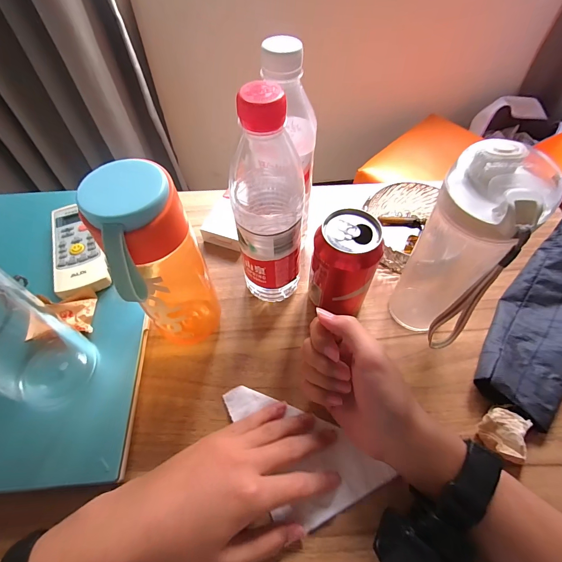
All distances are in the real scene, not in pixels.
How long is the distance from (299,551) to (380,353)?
0.171m

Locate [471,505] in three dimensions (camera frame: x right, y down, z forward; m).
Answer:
(0.131, 0.154, 0.220)

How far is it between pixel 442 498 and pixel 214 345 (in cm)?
23.7

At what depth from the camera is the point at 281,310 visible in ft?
1.217

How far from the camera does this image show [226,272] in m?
0.403

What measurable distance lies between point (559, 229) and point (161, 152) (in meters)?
1.060

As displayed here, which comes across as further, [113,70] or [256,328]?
[113,70]

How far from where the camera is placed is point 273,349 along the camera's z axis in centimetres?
34.5

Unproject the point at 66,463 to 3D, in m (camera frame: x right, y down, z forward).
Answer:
(-0.178, 0.152, 0.267)

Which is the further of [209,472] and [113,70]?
[113,70]

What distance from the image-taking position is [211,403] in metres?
0.317

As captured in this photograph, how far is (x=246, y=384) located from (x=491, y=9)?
1526mm

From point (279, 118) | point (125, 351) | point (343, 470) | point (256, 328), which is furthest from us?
point (256, 328)

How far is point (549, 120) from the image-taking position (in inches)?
46.13

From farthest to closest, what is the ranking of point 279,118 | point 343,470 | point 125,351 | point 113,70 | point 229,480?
point 113,70
point 125,351
point 343,470
point 229,480
point 279,118

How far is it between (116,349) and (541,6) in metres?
1.575

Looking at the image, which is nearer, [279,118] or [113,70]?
[279,118]

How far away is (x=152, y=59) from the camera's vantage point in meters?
0.966

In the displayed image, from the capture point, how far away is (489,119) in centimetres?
110.7

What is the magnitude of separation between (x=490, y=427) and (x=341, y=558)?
6.65 inches

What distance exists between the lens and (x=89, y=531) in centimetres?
21.7

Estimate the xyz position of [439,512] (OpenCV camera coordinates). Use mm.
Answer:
(111, 162, 225)

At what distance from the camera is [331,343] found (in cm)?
26.5
